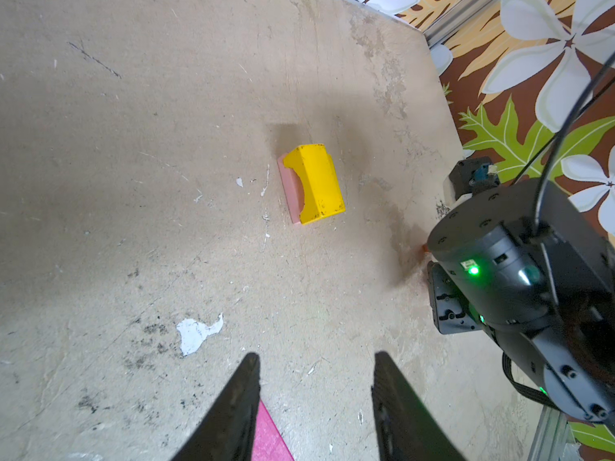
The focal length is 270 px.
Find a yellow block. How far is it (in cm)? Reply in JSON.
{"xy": [309, 160], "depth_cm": 22.3}
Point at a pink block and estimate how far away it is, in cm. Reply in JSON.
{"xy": [293, 185], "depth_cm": 24.6}
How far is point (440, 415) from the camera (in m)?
0.320
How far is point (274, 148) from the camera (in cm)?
26.0
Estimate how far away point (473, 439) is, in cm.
34.8
